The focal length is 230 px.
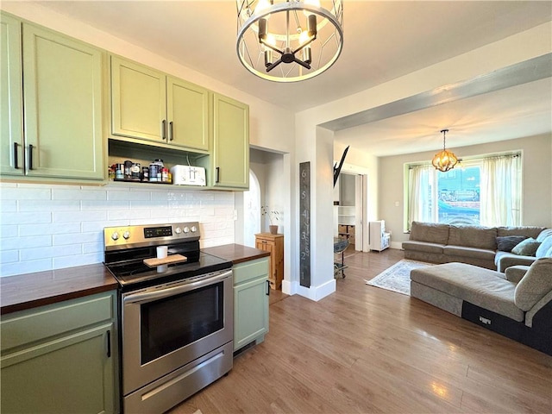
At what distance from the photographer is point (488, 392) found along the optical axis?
1.64 metres

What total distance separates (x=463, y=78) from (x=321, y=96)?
1399mm

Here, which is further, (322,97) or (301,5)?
(322,97)

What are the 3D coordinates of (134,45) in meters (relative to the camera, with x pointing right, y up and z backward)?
(-1.21, 1.38, -1.96)

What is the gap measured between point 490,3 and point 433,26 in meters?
0.31

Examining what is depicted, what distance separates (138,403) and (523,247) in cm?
554

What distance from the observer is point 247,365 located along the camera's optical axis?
1.94 m

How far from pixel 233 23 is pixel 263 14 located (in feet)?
3.53

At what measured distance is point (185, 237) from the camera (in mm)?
2135

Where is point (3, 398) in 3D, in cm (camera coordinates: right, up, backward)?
(-126, -88, -106)

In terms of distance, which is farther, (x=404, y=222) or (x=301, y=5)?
(x=404, y=222)

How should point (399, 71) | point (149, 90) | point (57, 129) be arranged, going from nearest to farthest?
point (57, 129) < point (149, 90) < point (399, 71)

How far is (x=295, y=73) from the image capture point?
92.5 inches

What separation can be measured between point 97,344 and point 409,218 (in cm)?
698

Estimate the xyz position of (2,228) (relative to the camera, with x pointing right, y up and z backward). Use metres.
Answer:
(-1.71, -0.14, -1.43)

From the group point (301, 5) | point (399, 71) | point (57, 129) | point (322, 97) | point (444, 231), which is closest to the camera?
point (301, 5)

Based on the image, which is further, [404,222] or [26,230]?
[404,222]

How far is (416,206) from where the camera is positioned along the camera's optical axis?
247 inches

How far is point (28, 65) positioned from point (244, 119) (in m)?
1.50

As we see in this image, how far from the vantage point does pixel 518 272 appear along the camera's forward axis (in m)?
2.61

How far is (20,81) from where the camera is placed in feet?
4.19

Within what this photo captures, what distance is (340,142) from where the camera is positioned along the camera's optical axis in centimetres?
509

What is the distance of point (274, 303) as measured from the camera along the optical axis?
3.16 meters
